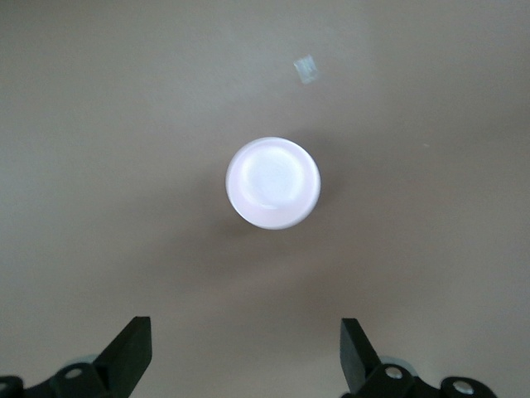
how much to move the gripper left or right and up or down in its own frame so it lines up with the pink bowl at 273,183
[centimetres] Right by 1.8 cm / up by 6.3 cm.
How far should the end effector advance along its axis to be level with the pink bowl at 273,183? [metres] 0.303 m.
